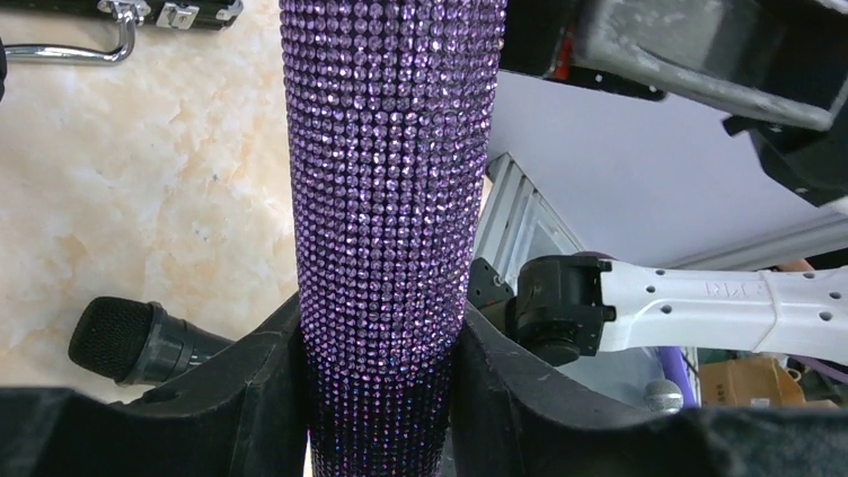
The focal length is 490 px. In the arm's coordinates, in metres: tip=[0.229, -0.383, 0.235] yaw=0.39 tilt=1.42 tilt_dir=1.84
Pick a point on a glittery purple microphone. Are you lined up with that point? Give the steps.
Glittery purple microphone: pixel (391, 34)
Spot straight below the gripper: (156, 410)
Gap right in the image ≈ -0.055 m (measured parallel to the ground, though from here the point appears right of the landing spot)
Gap up in the image ≈ 0.006 m
Image right, in the arm's axes = (cos(yaw), sin(yaw)) = (cos(0.39), sin(0.39)) = (0.925, 0.380)
Image up, in the arm's axes = (-sin(yaw), cos(yaw)) = (-0.380, 0.925)
Move = gap right × image right + gap up × image up = -0.055 × (0.925, 0.380) + 0.006 × (-0.380, 0.925) = (-0.053, -0.015) m
Target = tip + move = (0.229, -0.383) + (-0.053, -0.015) = (0.176, -0.398) m
Length of the move = √((-0.053)² + (-0.015)²) = 0.055 m
Lined up (within 0.02 m)? 0.055 ≥ 0.02, so no
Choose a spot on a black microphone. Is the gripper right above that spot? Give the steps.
Black microphone: pixel (139, 345)
Spot straight below the gripper: (156, 410)
Gap right in the image ≈ -0.028 m
Gap up in the image ≈ 0.024 m
Image right, in the arm's axes = (cos(yaw), sin(yaw)) = (cos(0.39), sin(0.39)) = (0.925, 0.380)
Image up, in the arm's axes = (-sin(yaw), cos(yaw)) = (-0.380, 0.925)
Move = gap right × image right + gap up × image up = -0.028 × (0.925, 0.380) + 0.024 × (-0.380, 0.925) = (-0.035, 0.012) m
Target = tip + move = (0.229, -0.383) + (-0.035, 0.012) = (0.194, -0.371) m
Length of the move = √((-0.035)² + 0.012²) = 0.037 m
Lined up (within 0.02 m)? 0.037 ≥ 0.02, so no
